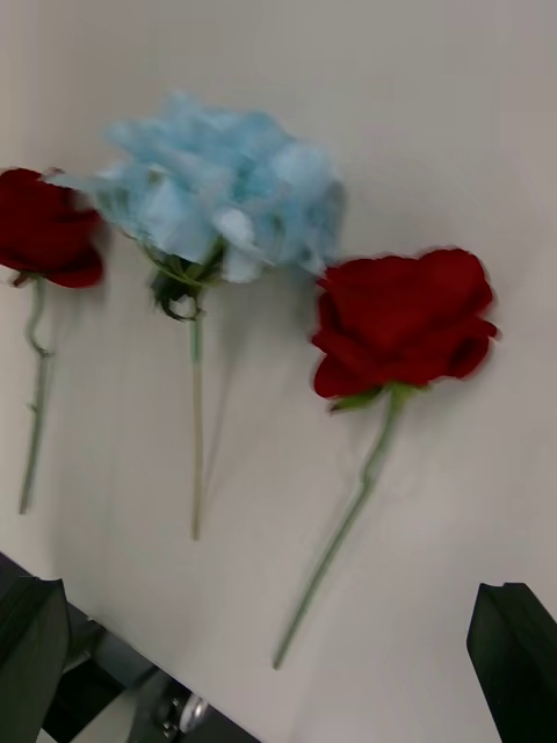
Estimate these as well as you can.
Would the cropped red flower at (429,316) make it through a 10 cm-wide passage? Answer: yes
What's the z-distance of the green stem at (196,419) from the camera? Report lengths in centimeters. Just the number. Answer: 33.7
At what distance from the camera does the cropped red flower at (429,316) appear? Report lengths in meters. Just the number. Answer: 0.197
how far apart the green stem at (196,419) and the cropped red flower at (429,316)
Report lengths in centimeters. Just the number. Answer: 19.6
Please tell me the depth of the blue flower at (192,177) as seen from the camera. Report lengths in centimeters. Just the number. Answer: 19.8
